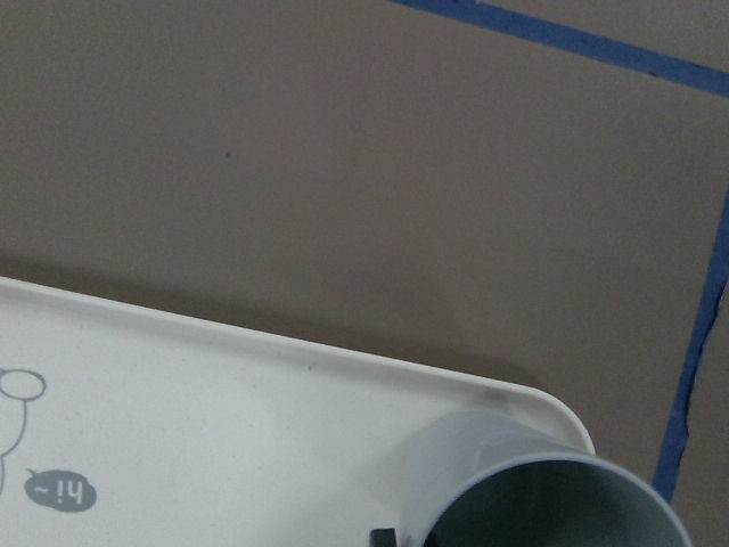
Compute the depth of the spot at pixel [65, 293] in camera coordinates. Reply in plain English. Somewhere near 20 cm.
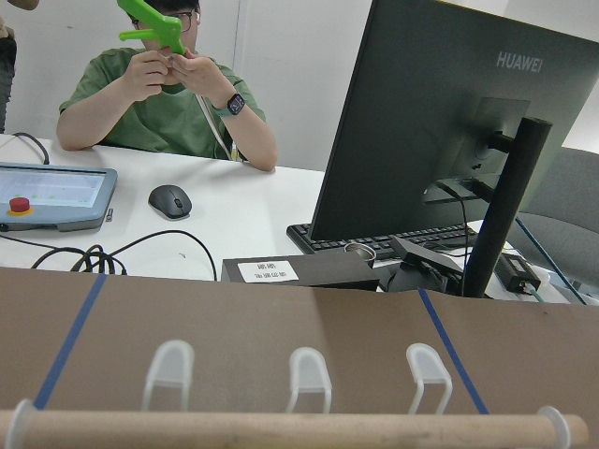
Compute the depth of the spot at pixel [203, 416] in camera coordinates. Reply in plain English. Somewhere near 17 cm.
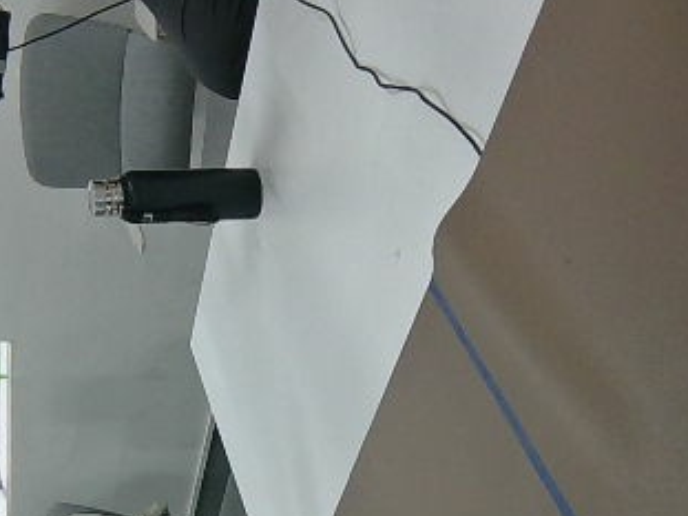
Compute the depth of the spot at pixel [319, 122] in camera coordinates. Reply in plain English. Somewhere near 121 cm.
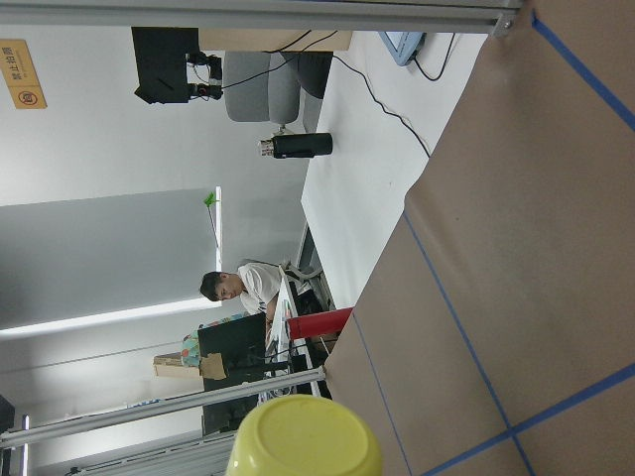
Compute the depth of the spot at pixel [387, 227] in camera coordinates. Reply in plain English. Somewhere near 115 cm.
